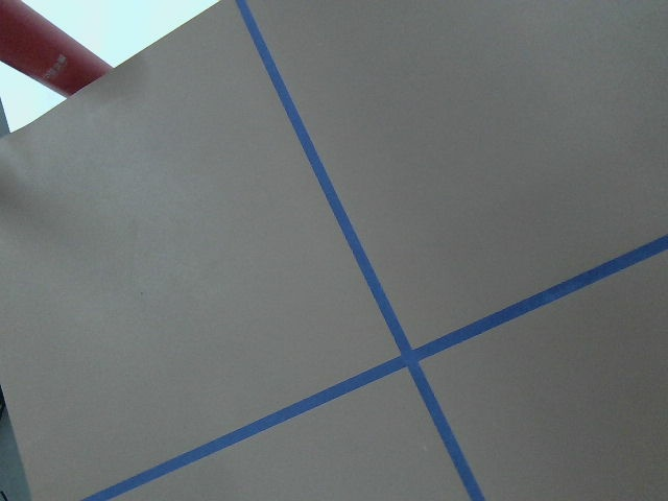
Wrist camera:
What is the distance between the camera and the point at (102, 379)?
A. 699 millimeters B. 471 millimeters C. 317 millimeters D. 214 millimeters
B
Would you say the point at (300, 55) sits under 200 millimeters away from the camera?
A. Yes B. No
B
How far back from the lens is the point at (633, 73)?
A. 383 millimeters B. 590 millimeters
A
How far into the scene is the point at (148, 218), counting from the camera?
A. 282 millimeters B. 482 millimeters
B
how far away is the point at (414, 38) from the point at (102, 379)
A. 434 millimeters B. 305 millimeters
A
